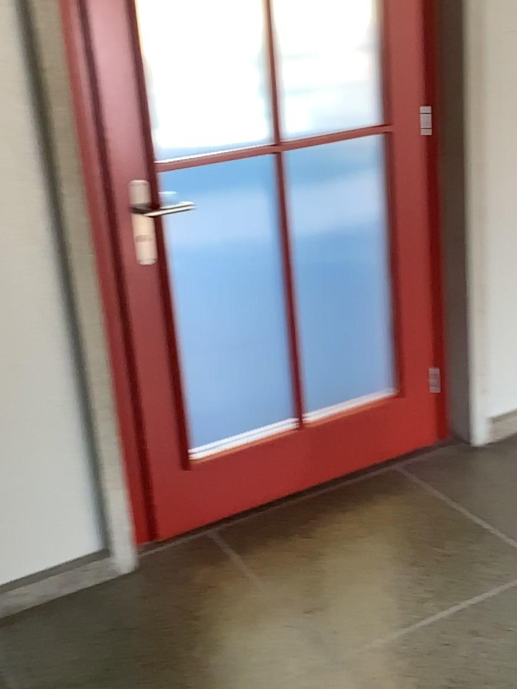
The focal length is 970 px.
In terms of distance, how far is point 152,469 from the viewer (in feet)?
9.23

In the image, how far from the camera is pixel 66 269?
2473 mm

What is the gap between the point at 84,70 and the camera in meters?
2.35

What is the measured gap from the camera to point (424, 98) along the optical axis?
2907 mm

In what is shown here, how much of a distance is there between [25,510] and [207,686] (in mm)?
692

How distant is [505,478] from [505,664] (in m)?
0.89

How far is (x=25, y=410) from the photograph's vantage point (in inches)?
100.0

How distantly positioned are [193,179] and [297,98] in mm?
405

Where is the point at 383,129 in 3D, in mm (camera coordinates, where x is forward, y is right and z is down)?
(2919, 382, -656)

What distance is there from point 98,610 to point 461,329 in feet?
4.72

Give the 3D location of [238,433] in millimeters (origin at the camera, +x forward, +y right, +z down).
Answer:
(2920, -60, 265)

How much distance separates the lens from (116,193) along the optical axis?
252 cm

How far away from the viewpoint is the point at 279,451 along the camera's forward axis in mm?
3006

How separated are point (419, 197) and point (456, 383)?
65cm

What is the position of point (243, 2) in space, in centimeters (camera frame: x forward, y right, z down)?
(255, -4, -92)

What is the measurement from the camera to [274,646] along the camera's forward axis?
240 centimetres

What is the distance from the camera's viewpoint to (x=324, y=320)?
117 inches
